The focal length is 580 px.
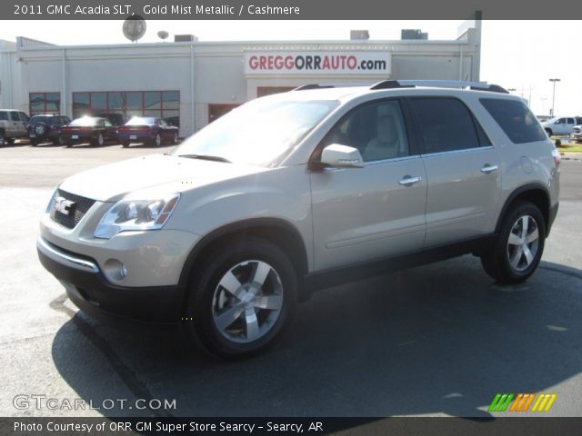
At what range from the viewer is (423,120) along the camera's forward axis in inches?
195

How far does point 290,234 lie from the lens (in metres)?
4.04

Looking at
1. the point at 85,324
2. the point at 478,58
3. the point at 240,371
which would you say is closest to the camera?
the point at 240,371

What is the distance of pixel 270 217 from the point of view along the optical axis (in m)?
3.88

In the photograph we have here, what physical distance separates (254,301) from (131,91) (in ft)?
110

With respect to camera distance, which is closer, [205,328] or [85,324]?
[205,328]

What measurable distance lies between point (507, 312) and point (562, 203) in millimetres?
6739

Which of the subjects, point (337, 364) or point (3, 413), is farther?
point (337, 364)

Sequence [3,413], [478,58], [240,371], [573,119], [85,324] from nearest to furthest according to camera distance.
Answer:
[3,413] → [240,371] → [85,324] → [478,58] → [573,119]

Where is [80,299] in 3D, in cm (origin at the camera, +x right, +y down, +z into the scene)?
(-138, 53, 382)

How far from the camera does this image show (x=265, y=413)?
3.23 m

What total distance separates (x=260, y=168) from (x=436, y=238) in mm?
1776

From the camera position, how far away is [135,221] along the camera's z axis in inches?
140

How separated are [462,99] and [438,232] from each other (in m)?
1.35

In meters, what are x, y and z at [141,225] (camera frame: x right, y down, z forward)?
(-0.90, 0.05, 3.53)

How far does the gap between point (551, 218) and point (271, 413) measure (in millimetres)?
4137

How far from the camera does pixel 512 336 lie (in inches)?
173

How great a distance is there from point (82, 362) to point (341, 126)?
2.48 meters

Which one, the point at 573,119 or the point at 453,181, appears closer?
the point at 453,181

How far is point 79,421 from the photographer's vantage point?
3131 mm

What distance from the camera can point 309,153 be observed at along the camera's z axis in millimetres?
4152

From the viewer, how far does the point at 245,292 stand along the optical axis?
388 centimetres

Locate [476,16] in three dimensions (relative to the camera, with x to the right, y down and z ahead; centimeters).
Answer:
(1033, -1118, 3244)
